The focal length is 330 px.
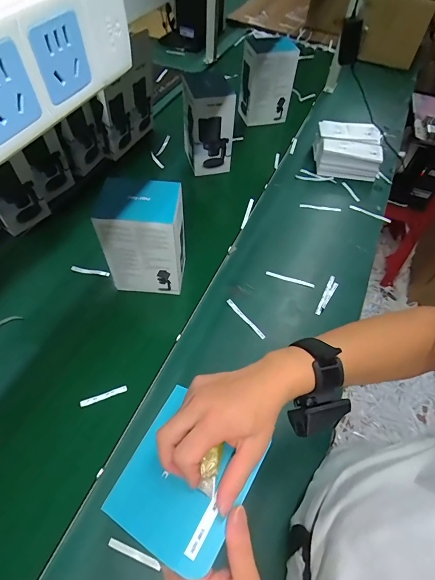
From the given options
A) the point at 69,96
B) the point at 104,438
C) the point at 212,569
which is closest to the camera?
the point at 69,96

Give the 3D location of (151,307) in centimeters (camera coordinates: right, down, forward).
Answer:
(-16.9, 4.5, 84.1)

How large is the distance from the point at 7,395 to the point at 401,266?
169.1cm

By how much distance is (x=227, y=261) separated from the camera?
2.693ft

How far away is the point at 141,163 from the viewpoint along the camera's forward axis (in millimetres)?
1047

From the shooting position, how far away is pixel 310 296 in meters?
0.776

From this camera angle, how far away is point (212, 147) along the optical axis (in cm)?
94.9

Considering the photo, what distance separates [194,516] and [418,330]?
0.300 m

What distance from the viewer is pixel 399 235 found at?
1.752 m

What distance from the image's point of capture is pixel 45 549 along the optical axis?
632 millimetres

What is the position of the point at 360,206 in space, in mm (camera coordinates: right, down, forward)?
(415, -243, 956)

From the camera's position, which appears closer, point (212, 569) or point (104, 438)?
point (212, 569)

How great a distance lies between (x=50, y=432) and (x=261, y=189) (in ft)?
2.777

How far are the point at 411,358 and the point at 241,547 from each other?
262 millimetres

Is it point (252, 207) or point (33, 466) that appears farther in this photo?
point (252, 207)

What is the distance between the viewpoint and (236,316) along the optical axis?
2.414 ft

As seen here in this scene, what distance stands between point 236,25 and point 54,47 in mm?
1946

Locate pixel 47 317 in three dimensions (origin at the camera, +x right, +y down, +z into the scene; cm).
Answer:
(-38.3, 6.2, 74.3)

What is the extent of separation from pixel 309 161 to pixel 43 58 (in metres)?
1.006

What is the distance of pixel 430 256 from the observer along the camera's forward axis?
1.610 meters

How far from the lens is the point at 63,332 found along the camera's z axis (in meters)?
0.757

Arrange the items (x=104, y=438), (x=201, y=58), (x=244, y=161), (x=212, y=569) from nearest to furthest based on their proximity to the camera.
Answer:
(x=212, y=569) < (x=104, y=438) < (x=244, y=161) < (x=201, y=58)

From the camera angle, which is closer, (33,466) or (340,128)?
(33,466)
